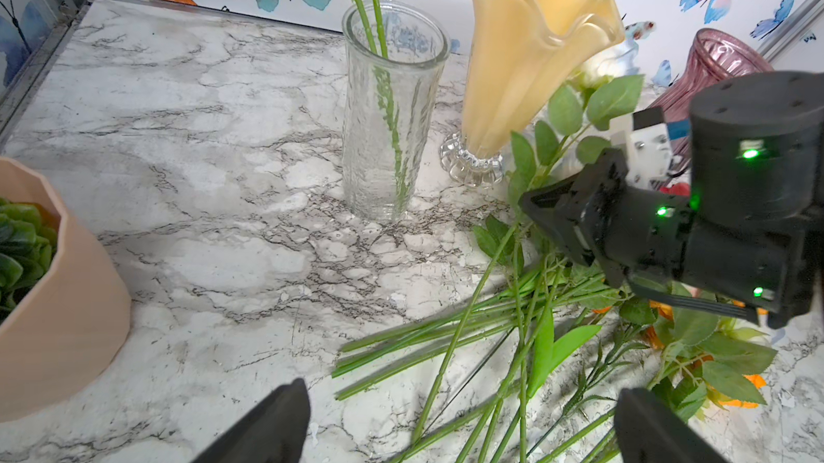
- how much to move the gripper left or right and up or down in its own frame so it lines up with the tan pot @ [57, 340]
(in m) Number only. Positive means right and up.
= (-0.241, -0.072)
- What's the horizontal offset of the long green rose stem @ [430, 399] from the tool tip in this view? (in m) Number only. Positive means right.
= -0.027
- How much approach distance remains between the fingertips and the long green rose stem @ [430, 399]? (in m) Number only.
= 0.140
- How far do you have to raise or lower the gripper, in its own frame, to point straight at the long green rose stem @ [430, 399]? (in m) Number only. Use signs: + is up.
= -0.193
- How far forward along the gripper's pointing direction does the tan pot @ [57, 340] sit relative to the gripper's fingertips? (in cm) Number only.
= 8.9
